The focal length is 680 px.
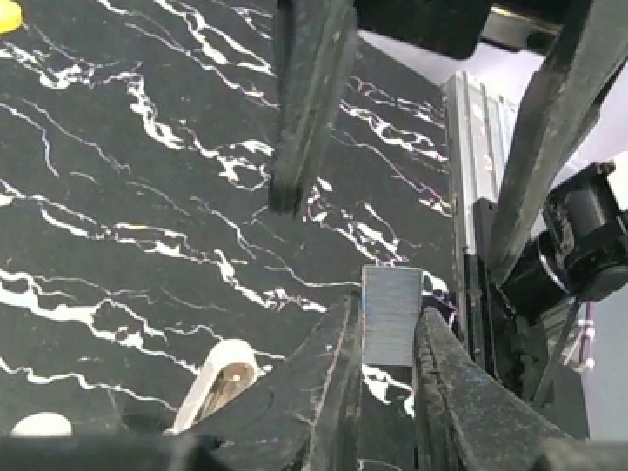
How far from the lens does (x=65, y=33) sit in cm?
47.3

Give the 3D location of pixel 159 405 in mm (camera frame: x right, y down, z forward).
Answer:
(-81, 90, 372)

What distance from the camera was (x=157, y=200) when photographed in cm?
44.2

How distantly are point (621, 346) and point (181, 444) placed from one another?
0.71 m

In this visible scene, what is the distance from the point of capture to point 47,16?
0.47 meters

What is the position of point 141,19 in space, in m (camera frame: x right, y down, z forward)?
(-0.126, -0.160, 0.522)

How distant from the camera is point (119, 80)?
1.566 feet

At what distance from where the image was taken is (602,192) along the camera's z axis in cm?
49.4

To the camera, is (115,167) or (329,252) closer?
(115,167)

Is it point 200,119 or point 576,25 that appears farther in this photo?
point 200,119

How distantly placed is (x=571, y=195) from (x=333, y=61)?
0.41 meters

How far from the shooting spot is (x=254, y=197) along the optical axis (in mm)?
490

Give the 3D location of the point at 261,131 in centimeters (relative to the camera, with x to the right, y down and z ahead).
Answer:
(-3.9, -8.0, 53.0)

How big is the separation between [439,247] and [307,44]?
1.474 ft

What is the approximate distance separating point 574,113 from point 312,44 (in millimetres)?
59

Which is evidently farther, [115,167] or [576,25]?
[115,167]

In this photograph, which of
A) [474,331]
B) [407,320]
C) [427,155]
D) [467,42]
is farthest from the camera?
[427,155]

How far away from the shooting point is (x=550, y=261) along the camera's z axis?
537 mm

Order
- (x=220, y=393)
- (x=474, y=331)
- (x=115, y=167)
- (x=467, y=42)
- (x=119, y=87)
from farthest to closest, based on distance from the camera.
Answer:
(x=474, y=331)
(x=119, y=87)
(x=115, y=167)
(x=220, y=393)
(x=467, y=42)

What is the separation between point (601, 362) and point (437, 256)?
207 mm

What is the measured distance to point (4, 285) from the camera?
0.36 meters

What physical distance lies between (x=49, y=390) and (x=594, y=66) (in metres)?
0.30

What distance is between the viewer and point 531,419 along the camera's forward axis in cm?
8.1
